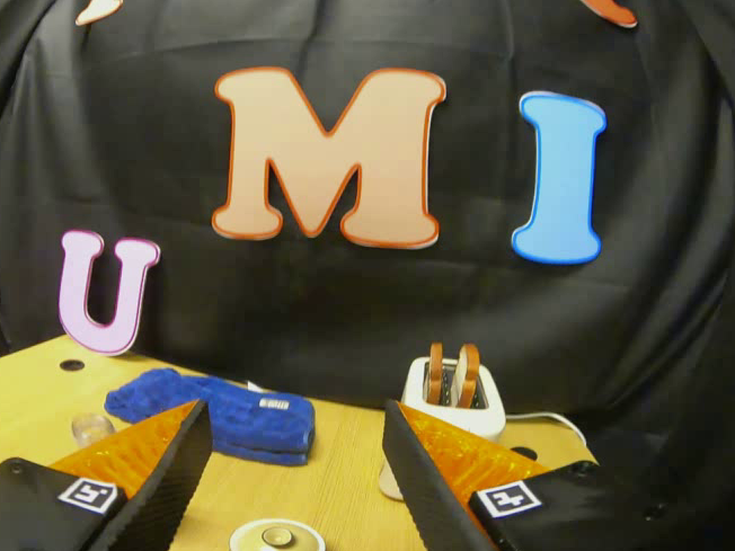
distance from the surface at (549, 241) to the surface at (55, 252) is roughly 100.3 cm
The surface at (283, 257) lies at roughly 59.1 cm from the camera.
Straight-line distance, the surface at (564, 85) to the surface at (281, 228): 56.4 cm.
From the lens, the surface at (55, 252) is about 59.8 cm away.
